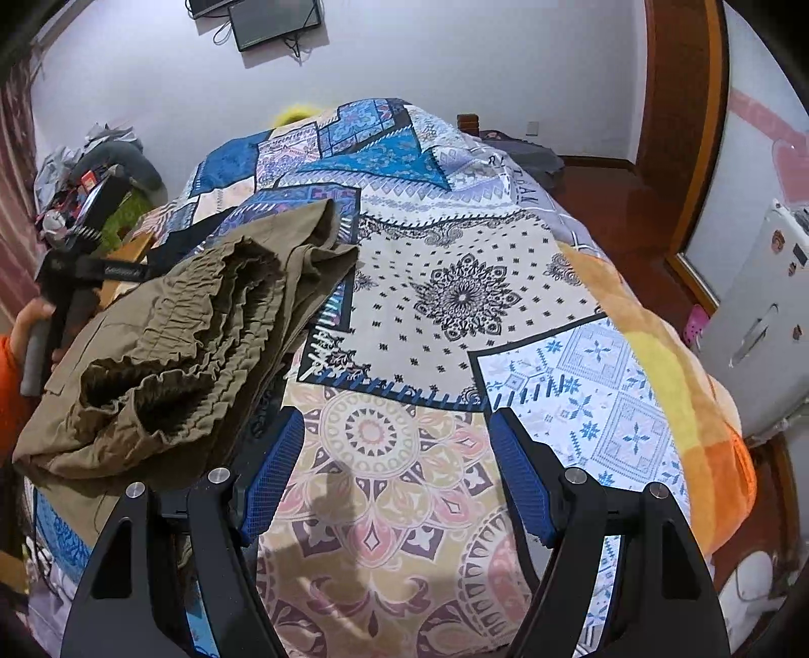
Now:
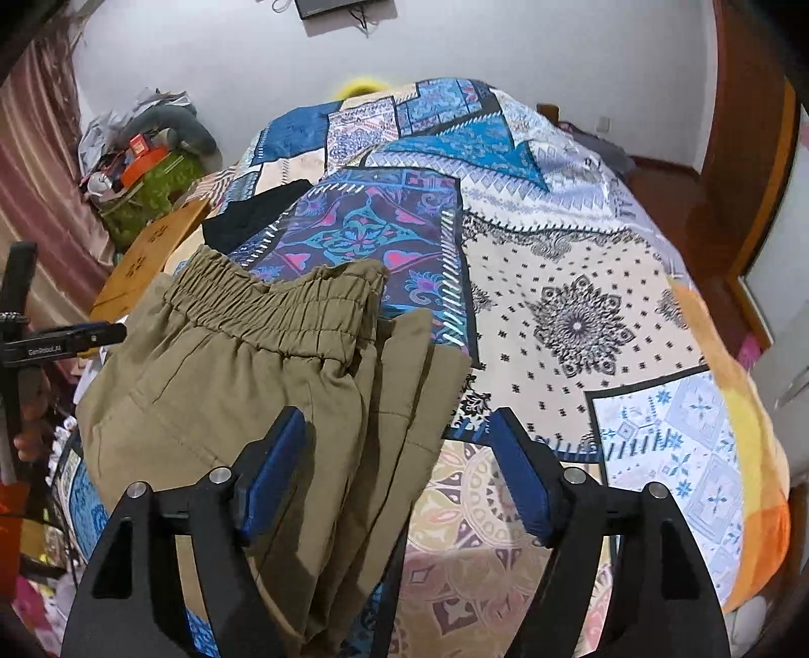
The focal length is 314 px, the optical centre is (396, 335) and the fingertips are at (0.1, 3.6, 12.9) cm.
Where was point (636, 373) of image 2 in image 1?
[523, 329]
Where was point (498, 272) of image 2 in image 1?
[388, 262]
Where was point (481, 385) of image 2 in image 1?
[348, 344]
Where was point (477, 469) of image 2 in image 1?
[336, 408]
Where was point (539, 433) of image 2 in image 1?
[408, 383]
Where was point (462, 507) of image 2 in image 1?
[320, 437]
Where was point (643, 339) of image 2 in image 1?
[530, 300]
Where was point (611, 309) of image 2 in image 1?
[496, 278]
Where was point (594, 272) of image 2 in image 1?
[479, 249]
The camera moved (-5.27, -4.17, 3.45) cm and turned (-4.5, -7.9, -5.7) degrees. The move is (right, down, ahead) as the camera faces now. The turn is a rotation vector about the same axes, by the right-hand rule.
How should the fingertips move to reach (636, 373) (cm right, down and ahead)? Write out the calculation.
In image 1: (523, 329)
Lens distortion: too large to triangulate
Depth ~ 19.6 cm
Right of the camera ~ 19.3 cm
Down from the camera ~ 3.0 cm
Offset = (right, down, depth) - fingertips = (19.3, 3.0, 19.6) - (0.1, 3.6, 12.9) = (19.2, -0.6, 6.7) cm
Between the fingers? no
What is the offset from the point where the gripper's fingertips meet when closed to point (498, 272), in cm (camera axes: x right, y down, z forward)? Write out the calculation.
In image 1: (388, 262)
Lens distortion: too large to triangulate
Depth ~ 29.1 cm
Right of the camera ~ 10.0 cm
Down from the camera ~ -6.2 cm
Offset = (right, down, depth) - fingertips = (10.0, -6.2, 29.1) - (0.1, 3.6, 12.9) = (9.9, -9.8, 16.2) cm
Between the fingers? no
